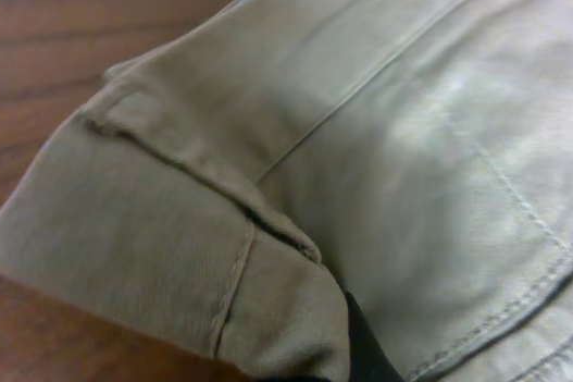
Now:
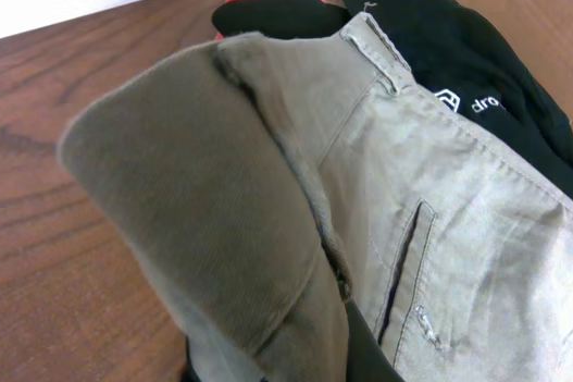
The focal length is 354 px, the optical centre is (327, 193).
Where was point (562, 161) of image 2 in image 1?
out of view
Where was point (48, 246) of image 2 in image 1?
out of view
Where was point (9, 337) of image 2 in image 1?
out of view
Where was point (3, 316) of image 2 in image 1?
out of view
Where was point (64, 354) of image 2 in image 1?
out of view
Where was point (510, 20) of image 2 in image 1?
out of view
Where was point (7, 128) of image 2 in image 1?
out of view
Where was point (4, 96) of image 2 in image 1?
out of view
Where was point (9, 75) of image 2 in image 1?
out of view
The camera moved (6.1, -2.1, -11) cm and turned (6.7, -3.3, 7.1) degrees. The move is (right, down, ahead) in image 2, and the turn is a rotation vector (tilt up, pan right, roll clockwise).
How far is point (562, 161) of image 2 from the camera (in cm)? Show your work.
Same point in image 1: out of view, so can't triangulate
Depth ≈ 26.8 cm
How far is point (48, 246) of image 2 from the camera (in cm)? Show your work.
Same point in image 1: out of view, so can't triangulate
Depth ≈ 20.4 cm
